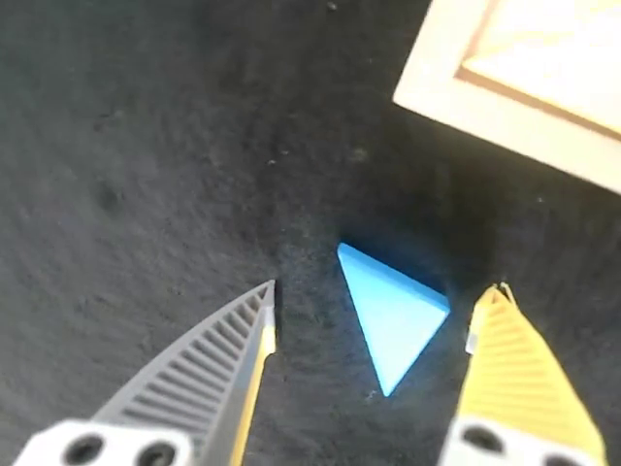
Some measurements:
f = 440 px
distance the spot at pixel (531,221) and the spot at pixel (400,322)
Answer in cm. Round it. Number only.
4

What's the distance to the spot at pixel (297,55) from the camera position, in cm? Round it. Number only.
10

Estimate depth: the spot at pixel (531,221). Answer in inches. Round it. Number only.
4

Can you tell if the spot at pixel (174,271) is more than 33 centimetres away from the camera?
No.

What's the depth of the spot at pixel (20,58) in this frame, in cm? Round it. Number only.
12

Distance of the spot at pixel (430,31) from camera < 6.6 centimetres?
No.

